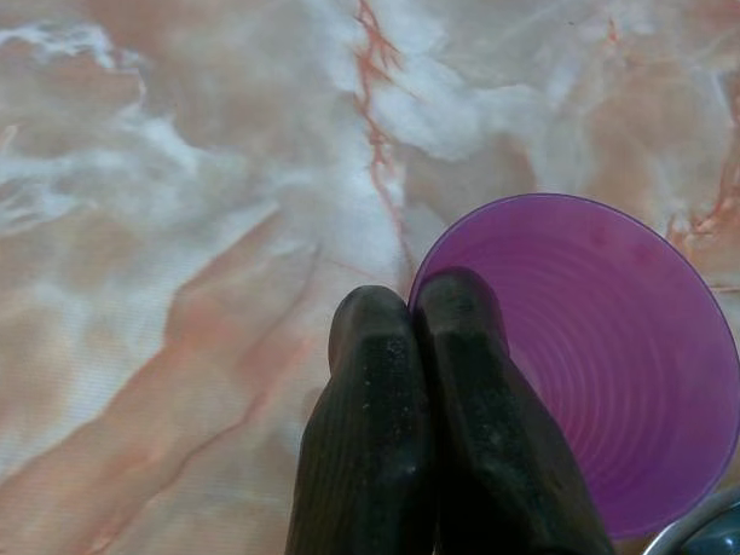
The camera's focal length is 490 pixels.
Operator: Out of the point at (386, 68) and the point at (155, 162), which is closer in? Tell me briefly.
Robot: It's the point at (155, 162).
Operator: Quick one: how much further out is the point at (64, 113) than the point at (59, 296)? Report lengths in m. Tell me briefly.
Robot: That's about 0.026 meters.
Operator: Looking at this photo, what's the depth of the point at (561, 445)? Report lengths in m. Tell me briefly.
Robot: Somewhere near 0.061 meters.
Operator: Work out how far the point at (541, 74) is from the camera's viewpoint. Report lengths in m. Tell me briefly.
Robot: 0.253 meters, roughly.
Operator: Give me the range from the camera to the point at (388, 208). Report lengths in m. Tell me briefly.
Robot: Roughly 0.208 meters.
